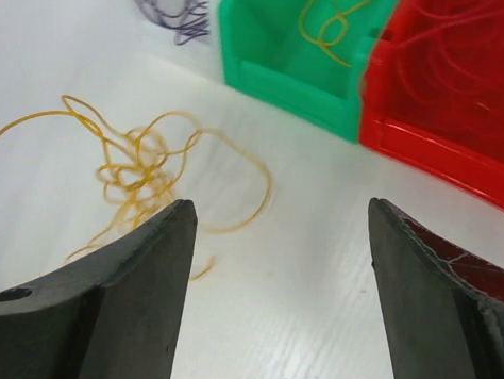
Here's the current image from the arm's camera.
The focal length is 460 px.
Question for the scene: gripper goes 40 centimetres ahead in its facing direction — is the green tray at column 284, row 78 still beyond it? no
